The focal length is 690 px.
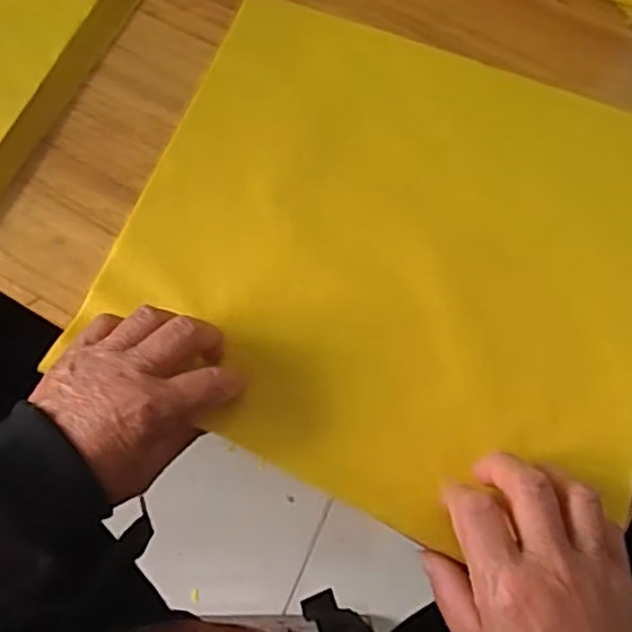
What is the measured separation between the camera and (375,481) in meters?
0.376

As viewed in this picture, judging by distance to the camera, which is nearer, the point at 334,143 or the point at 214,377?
the point at 214,377

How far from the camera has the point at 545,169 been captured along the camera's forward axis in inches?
17.12

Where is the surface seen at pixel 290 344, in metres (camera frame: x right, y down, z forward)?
(-0.015, 0.016, 0.398)

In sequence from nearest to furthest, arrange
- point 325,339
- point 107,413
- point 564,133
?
1. point 107,413
2. point 325,339
3. point 564,133

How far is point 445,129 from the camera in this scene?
43.9cm

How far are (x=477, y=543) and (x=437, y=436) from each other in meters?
0.069

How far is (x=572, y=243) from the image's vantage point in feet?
1.395

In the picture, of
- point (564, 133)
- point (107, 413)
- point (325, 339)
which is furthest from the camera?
point (564, 133)

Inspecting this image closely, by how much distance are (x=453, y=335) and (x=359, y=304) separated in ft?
0.183

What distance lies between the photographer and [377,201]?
16.70 inches

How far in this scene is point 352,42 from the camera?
1.495ft

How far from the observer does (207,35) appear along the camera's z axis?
46.2 cm

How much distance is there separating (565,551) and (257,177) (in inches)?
10.37

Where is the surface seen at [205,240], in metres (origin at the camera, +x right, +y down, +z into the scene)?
(-0.068, -0.046, 0.416)

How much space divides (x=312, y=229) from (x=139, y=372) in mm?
144

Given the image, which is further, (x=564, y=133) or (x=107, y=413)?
(x=564, y=133)

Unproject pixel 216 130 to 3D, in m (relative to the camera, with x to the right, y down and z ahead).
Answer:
(-0.065, -0.120, 0.435)

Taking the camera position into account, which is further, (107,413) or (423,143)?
(423,143)

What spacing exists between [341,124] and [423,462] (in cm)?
21.3

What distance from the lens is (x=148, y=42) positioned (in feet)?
1.495

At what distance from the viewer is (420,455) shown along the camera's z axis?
15.03 inches

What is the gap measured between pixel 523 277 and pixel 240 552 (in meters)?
0.526
